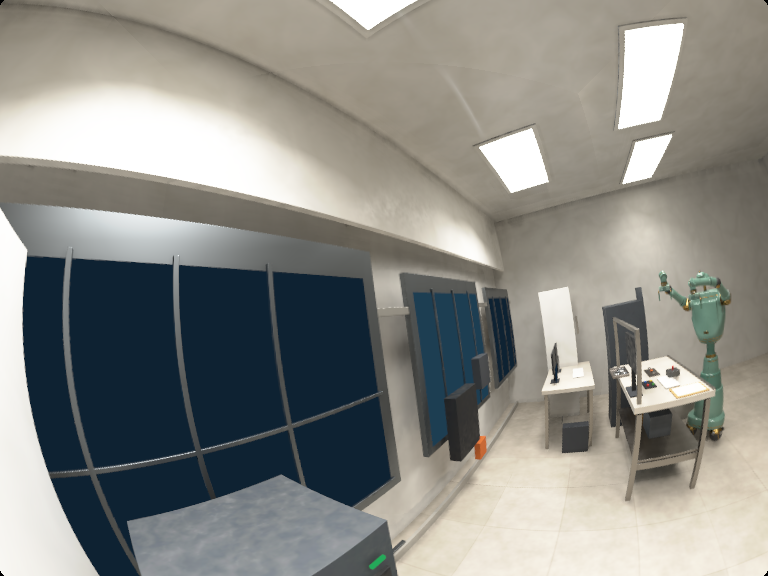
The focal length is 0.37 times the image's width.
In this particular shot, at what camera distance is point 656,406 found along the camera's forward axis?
121.0cm

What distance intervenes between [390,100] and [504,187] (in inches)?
86.95

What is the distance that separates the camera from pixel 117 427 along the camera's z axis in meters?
0.53

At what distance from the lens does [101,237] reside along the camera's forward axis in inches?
23.46

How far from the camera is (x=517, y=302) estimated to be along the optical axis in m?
4.55

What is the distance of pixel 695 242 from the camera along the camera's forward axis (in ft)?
8.44

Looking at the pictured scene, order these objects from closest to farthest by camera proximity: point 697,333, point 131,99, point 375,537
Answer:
point 375,537 < point 131,99 < point 697,333

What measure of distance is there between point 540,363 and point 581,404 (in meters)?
1.03

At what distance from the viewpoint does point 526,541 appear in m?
1.28

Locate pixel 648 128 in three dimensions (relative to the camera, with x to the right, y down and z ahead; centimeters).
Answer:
(282.7, -170.5, 178.9)

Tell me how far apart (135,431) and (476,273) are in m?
4.12

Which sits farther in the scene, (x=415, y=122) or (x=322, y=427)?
(x=415, y=122)

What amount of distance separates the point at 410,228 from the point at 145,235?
1825 mm

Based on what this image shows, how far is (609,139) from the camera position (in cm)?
213.4

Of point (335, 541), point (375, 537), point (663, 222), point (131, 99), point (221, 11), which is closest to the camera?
point (335, 541)

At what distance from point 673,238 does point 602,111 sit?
295.2 cm

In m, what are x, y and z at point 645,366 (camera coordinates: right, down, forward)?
(2.634, 0.791, 1.969)

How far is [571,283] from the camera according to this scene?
3985mm

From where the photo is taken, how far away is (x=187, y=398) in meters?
0.74

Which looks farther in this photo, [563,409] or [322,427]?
[563,409]

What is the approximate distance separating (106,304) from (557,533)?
2.77m

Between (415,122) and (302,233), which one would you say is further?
(415,122)

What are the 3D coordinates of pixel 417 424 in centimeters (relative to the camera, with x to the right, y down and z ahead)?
(27.7, 112.7, 218.2)
